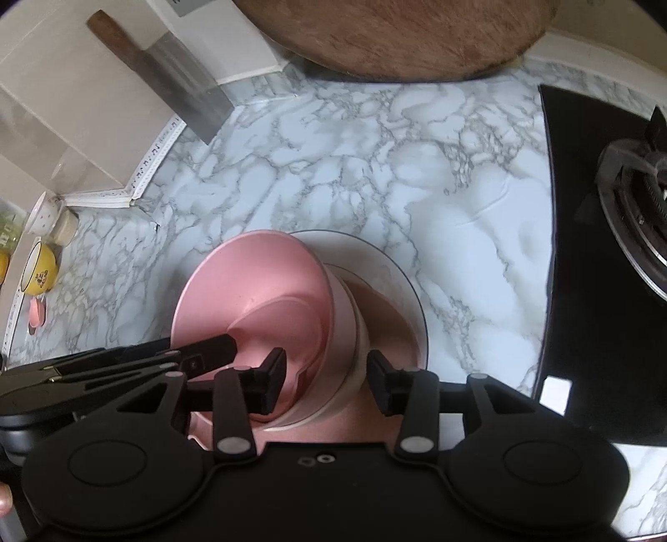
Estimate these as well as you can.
From where the camera is, is the surface at [364, 304] the more distant one compared to the surface at [211, 390]? Reply YES or NO.
Answer: YES
I need to know if the surface at [355, 64] is closer than 80 cm to the camera. Reply YES or NO.
Answer: YES
Tell me how far into the scene the surface at [175, 103] sits, measured from the camera.
Answer: 36.4 cm
